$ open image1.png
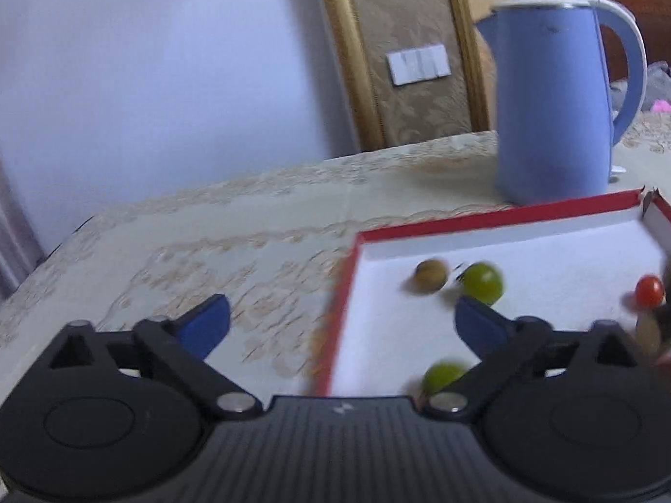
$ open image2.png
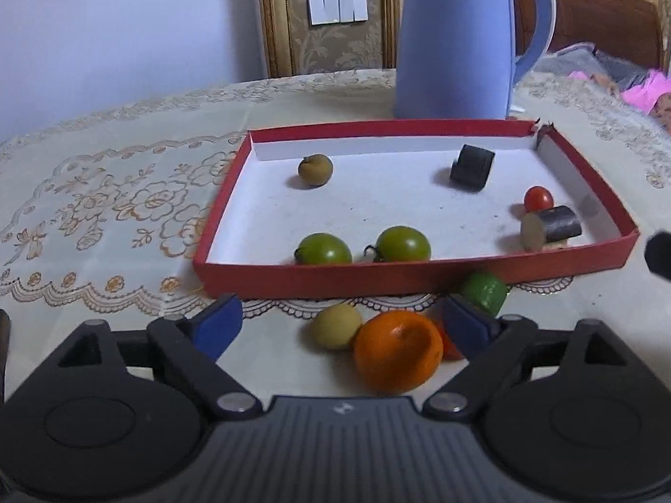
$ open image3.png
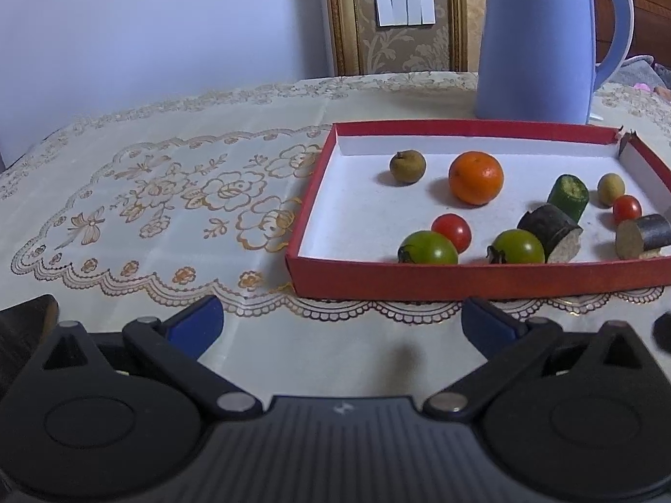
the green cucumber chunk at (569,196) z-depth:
22.5cm.
